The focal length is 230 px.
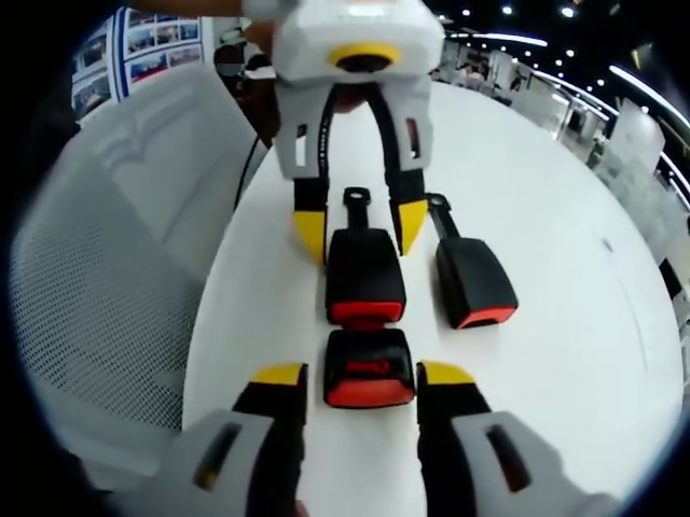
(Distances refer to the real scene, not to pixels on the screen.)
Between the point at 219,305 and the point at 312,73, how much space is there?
172 millimetres

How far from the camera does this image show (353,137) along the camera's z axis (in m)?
0.338

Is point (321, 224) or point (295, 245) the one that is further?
point (295, 245)

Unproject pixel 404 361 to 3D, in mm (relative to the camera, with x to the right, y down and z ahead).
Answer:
(28, 51, 109)

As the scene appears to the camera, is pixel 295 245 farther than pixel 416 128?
Yes

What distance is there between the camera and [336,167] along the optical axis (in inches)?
10.76

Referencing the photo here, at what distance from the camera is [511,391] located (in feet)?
0.382

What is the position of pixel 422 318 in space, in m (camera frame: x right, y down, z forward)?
(0.050, 0.039, 0.155)

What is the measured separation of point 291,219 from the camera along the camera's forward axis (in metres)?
0.214

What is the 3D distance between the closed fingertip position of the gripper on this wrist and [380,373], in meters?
0.025

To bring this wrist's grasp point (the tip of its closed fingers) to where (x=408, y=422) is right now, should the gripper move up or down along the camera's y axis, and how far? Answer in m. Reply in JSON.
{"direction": "down", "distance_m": 0.035}

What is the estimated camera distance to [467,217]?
22.3cm

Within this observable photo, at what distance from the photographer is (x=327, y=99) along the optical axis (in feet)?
0.346

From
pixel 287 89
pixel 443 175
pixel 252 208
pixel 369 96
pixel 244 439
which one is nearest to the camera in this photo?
pixel 244 439

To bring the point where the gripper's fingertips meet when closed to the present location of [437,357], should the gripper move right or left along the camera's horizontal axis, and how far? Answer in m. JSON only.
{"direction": "right", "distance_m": 0.053}

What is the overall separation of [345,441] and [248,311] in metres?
0.113

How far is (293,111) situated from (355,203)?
0.122m

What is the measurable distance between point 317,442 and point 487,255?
0.177m

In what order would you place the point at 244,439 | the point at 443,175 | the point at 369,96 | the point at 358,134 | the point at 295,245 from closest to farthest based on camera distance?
the point at 244,439, the point at 369,96, the point at 295,245, the point at 443,175, the point at 358,134

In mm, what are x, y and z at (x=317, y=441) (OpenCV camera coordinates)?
(-21, 106, 105)

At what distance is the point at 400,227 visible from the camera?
157 mm

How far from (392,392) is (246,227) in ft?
0.631

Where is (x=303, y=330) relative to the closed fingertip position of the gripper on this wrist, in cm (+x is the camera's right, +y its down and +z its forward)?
(-3.7, -1.7, 2.3)

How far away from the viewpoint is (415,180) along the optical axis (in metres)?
0.139

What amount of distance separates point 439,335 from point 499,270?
6.7cm

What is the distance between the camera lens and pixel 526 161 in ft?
1.190
